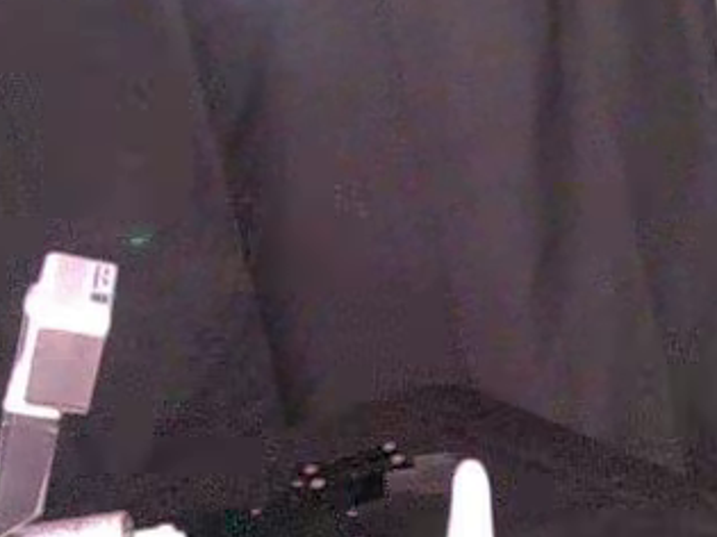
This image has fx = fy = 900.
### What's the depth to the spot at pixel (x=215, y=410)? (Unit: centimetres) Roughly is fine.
85

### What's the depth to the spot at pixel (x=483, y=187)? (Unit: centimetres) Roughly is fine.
88

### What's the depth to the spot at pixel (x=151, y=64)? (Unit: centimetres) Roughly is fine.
77

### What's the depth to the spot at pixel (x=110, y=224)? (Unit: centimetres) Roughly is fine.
78

